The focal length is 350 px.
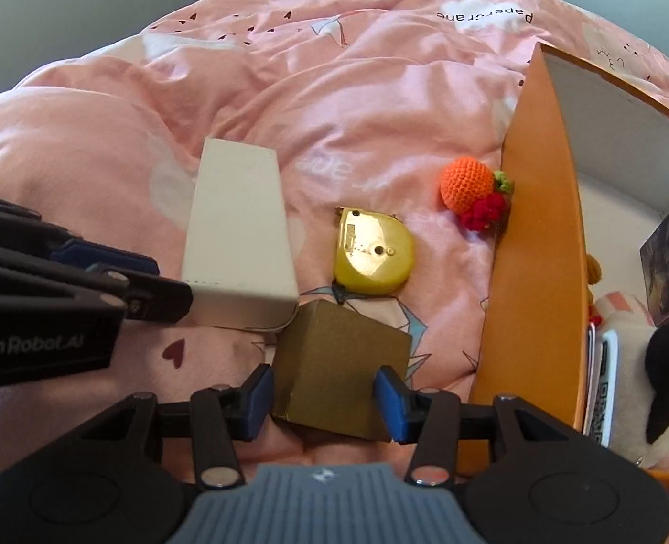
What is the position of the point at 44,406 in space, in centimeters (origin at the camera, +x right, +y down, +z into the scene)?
(-9.3, 4.2, 8.0)

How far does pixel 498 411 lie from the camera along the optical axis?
0.079 m

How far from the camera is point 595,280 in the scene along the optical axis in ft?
0.538

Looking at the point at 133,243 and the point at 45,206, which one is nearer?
the point at 45,206

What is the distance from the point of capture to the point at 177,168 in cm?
22.5

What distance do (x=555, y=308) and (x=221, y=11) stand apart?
0.639 m

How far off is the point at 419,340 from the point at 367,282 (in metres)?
0.045

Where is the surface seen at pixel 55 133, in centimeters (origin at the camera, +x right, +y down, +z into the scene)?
(-14.6, -7.6, 13.7)

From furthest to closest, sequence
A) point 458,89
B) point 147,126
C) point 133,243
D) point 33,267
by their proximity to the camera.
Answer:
1. point 458,89
2. point 147,126
3. point 133,243
4. point 33,267

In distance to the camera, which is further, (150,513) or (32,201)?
(32,201)

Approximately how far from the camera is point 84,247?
0.377 ft

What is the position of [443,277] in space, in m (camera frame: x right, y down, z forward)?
(0.068, 0.003, 0.220)

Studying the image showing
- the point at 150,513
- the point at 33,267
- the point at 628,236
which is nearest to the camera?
the point at 150,513

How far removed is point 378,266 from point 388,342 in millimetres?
64

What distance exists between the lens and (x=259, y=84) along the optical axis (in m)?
0.312

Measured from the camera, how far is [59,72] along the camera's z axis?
19.3cm

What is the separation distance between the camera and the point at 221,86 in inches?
10.83

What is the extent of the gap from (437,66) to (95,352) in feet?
1.244

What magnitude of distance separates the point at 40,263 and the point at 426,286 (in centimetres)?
19.9

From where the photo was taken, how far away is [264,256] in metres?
0.183

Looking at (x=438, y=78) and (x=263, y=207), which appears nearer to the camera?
(x=263, y=207)

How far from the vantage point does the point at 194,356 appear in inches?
5.51

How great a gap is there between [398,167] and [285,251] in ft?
0.391
